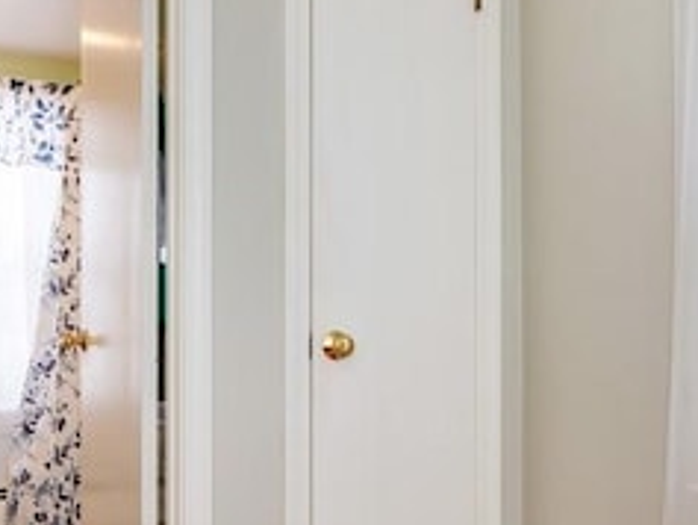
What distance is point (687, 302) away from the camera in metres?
1.90

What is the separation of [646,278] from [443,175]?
65 centimetres

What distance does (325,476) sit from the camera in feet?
7.50

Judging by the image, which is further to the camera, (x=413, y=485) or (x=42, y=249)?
(x=42, y=249)

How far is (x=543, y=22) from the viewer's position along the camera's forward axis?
2.53 metres

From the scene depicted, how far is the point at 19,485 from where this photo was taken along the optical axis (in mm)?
4289

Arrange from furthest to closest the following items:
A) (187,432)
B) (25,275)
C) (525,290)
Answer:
1. (25,275)
2. (525,290)
3. (187,432)

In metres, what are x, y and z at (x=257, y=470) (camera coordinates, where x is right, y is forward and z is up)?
(-0.22, 2.22, -0.51)

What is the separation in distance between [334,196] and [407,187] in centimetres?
21

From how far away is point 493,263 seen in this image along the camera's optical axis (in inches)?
99.3

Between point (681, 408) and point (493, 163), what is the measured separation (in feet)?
3.04

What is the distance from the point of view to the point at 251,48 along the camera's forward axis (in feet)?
7.51

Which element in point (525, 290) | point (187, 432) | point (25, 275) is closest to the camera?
point (187, 432)

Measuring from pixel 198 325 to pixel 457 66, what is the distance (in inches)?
39.8

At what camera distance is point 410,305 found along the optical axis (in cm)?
242

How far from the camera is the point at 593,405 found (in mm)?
2271

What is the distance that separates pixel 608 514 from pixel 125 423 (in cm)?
126

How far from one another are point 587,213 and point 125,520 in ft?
4.70

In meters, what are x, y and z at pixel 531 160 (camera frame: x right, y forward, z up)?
(0.52, 2.55, 0.28)

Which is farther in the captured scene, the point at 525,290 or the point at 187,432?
the point at 525,290

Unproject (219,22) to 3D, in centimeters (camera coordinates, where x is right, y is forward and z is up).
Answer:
(-30, 226, 56)

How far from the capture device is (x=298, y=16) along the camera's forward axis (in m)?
2.34

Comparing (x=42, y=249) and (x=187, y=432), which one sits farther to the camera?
(x=42, y=249)
